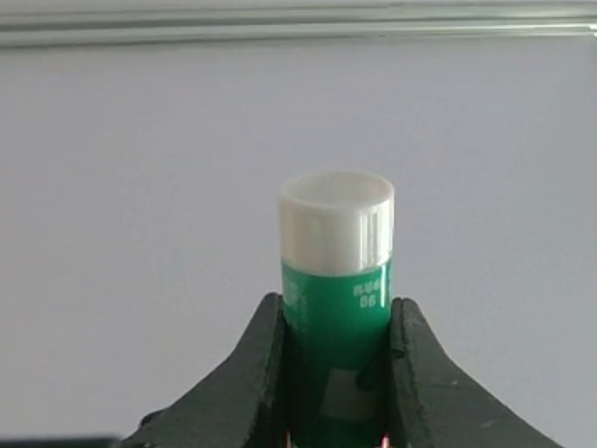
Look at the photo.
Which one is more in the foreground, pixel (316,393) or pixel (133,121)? That's pixel (316,393).
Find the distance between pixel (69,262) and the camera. About 0.716 m.
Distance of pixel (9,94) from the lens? Maybe 0.755 m.
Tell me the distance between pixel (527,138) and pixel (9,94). Straight line: 0.562 m.
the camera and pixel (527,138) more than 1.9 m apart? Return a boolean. false
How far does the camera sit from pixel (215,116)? About 0.779 m.
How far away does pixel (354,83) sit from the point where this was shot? About 0.812 m.
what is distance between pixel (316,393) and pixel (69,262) I get 0.629 m.
